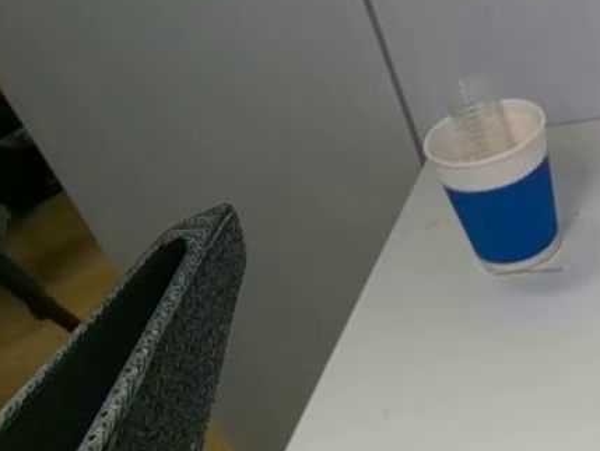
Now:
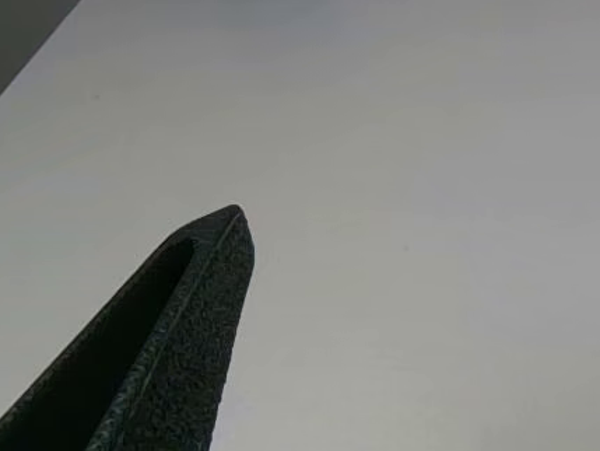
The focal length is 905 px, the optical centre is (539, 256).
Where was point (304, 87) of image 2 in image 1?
[560, 417]
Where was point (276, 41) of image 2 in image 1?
[532, 353]
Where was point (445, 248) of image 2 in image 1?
out of view
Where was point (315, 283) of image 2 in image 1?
out of view
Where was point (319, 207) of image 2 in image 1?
out of view
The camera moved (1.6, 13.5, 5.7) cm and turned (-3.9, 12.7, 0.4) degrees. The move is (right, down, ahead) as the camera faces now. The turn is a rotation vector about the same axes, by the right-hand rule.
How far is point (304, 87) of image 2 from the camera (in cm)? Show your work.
Match in image 1: (560, 417)
Lens distortion: small
With the camera's turn undone = (560, 417) rotated by (3.9, -12.7, -0.4) degrees = (359, 357)
Shift in y = 357 - 87 = 270 px
Pixels from centre = 357 - 256 = 101 px
Depth = (focal length · move down - pixels from centre · move ahead) / shift = (905 · 13.5 - 101 · 5.7) / 270 = (12217.5 - 575.7) / 270 = 11641.8 / 270 = 43.1 cm
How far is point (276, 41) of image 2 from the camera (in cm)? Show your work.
Match in image 1: (532, 353)
Lens distortion: small
With the camera's turn undone = (532, 353) rotated by (3.9, -12.7, -0.4) degrees = (329, 293)
Shift in y = 293 - 41 = 252 px
Pixels from centre = 293 - 256 = 37 px
Depth = (focal length · move down - pixels from centre · move ahead) / shift = (905 · 13.5 - 37 · 5.7) / 252 = (12217.5 - 210.9) / 252 = 12006.6 / 252 = 47.6 cm
